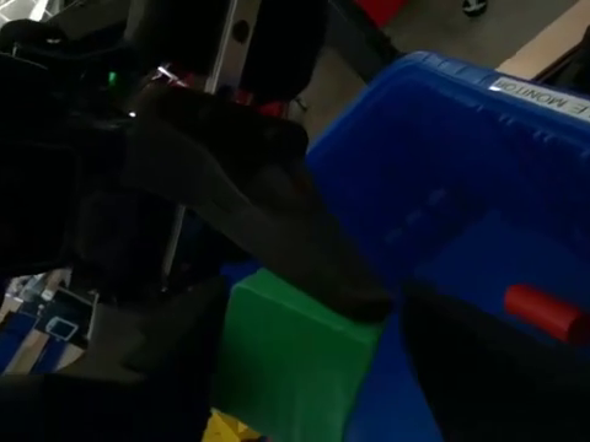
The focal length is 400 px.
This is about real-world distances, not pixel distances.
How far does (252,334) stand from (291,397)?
1.7 cm

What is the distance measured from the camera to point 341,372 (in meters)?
0.089

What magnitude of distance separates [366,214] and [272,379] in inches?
12.55

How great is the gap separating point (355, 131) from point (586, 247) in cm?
20.1

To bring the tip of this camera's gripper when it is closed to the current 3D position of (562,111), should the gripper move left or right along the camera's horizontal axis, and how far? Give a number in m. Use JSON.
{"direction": "right", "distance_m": 0.119}

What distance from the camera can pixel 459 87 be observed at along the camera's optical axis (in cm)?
26.0

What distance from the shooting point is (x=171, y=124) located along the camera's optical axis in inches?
4.37

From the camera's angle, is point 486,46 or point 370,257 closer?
point 370,257

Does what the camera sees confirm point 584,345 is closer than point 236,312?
No

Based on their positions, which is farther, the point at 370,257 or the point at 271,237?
the point at 370,257

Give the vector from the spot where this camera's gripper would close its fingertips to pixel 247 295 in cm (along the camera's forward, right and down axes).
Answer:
(-1.8, -1.8, -0.3)

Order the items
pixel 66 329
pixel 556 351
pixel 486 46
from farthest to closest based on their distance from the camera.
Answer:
pixel 66 329
pixel 486 46
pixel 556 351

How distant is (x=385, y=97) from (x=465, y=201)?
5.88 inches

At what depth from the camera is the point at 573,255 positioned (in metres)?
0.343

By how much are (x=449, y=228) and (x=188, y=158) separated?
365mm

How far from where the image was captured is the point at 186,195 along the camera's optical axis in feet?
0.370

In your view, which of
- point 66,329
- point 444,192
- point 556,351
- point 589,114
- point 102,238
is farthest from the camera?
point 66,329

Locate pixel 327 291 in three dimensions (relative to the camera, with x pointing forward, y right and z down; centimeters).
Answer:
(9.3, 0.7, 1.7)

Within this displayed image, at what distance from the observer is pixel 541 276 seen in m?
0.354

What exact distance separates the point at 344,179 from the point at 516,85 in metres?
0.174

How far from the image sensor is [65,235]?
0.132m

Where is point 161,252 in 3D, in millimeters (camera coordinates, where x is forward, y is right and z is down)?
(147, -50, 12)

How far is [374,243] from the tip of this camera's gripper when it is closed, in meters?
0.320

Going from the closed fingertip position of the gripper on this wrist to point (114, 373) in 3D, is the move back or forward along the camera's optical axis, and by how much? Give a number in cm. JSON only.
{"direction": "back", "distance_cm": 5.4}

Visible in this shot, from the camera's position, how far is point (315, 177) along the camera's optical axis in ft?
1.213

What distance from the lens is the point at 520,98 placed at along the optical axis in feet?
0.702

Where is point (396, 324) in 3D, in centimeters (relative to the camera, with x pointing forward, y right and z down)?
(44.1, 11.1, 11.5)
